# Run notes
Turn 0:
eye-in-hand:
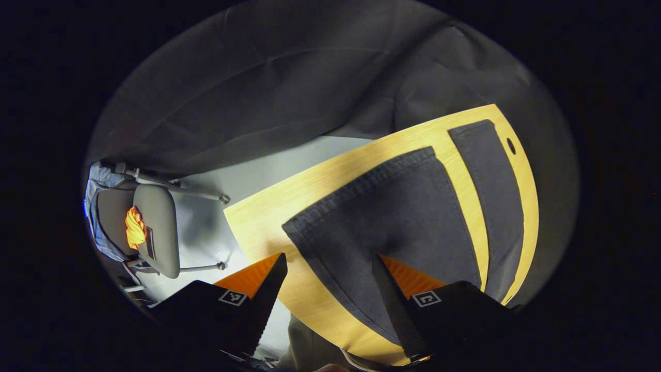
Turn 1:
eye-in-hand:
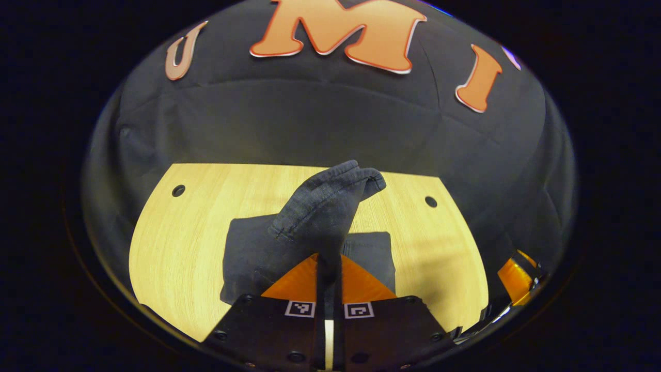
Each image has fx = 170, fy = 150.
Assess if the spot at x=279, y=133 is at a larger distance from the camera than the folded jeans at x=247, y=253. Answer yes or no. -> yes
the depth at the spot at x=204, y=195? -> about 39.4 centimeters
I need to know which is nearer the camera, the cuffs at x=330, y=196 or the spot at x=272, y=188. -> the cuffs at x=330, y=196
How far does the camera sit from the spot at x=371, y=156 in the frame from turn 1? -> about 51.1 centimeters
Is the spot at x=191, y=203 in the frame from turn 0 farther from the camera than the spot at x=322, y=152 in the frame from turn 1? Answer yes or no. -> yes
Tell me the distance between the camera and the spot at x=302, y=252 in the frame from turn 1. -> about 15.3 centimeters
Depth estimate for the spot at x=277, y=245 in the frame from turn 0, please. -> about 17.7 centimeters
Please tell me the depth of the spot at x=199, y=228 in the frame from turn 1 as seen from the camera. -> about 32.4 centimeters
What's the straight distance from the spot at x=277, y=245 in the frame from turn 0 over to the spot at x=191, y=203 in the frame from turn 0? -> about 130.4 centimeters
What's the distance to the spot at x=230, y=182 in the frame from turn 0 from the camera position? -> about 101.0 centimeters
